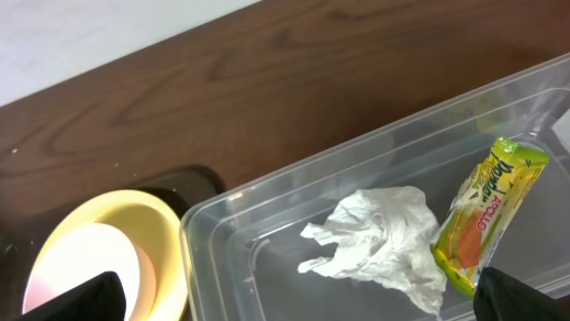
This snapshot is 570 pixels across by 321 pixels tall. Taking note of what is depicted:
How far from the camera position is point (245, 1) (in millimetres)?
478

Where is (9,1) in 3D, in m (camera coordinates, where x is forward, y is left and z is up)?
(0.406, 0.308, 0.177)

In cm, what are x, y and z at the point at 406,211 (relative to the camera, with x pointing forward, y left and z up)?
(28.1, -9.7, -4.1)

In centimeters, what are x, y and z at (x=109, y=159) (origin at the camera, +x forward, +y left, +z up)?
(43.5, 21.3, 0.0)

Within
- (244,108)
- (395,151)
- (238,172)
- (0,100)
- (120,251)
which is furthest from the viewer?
(0,100)

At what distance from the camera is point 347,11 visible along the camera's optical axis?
0.43 meters

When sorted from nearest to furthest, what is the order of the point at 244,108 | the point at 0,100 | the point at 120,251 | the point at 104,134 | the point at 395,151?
the point at 395,151 < the point at 120,251 < the point at 244,108 < the point at 104,134 < the point at 0,100

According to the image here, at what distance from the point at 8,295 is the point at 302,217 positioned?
0.34m

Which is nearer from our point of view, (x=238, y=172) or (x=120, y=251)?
(x=120, y=251)

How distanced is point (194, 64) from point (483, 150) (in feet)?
1.14

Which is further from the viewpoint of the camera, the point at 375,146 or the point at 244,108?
the point at 244,108

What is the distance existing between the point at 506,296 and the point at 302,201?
0.24 meters

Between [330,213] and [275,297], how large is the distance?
9.0 centimetres

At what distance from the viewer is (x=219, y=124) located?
16.29 inches

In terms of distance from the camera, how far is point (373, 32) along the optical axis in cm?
41.0

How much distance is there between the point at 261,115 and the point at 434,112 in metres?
0.21

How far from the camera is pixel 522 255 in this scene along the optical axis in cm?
27.9

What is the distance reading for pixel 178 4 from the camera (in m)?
0.46

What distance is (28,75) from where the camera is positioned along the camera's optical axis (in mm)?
497

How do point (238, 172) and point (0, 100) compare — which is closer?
point (238, 172)

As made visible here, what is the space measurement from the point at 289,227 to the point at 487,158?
0.18 meters

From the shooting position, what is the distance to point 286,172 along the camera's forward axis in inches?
9.95

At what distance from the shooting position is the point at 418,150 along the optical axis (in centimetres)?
30.2
